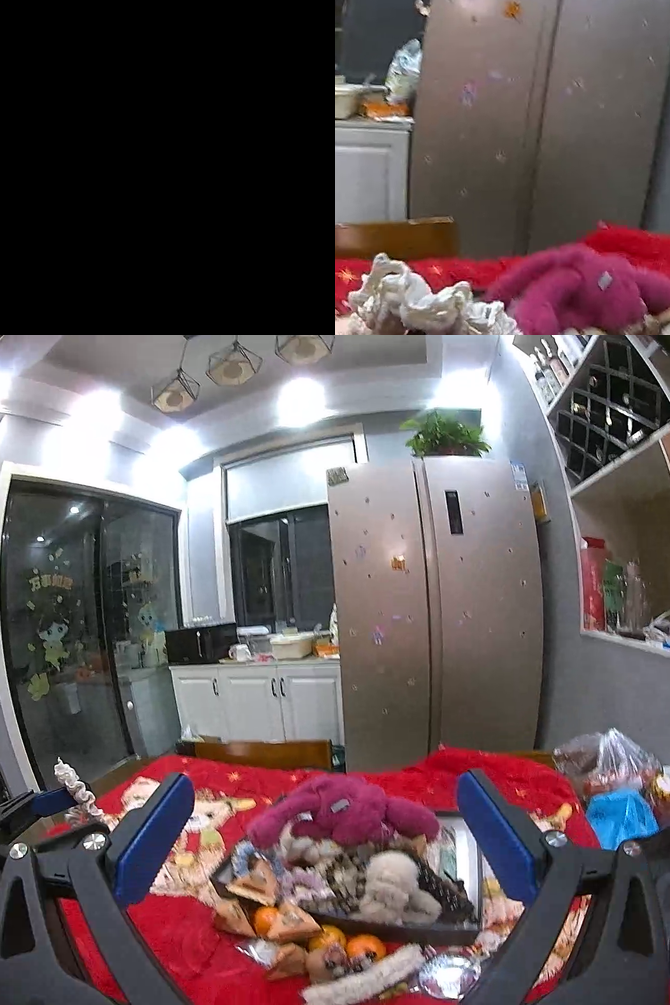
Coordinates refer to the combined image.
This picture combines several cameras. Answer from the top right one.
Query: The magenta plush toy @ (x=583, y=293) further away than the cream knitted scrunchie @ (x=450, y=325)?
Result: yes
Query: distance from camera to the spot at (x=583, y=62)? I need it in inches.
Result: 51.5 inches
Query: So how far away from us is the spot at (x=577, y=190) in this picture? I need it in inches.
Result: 55.8 inches
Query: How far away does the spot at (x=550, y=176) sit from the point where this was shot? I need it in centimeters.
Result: 139.2 centimeters
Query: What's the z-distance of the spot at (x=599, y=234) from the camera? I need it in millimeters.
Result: 657 millimeters
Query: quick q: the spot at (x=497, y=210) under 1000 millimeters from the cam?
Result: no
